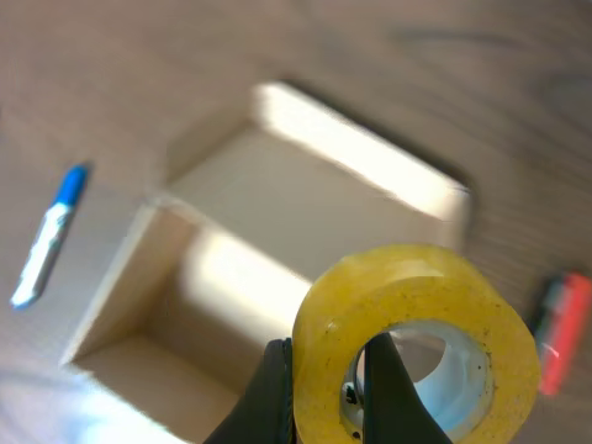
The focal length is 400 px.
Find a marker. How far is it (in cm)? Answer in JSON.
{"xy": [46, 247], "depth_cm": 38.4}
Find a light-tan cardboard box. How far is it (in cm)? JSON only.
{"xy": [295, 191], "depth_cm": 32.4}
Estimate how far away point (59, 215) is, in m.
0.38
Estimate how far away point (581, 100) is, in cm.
35.7
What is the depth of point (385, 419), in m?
0.06
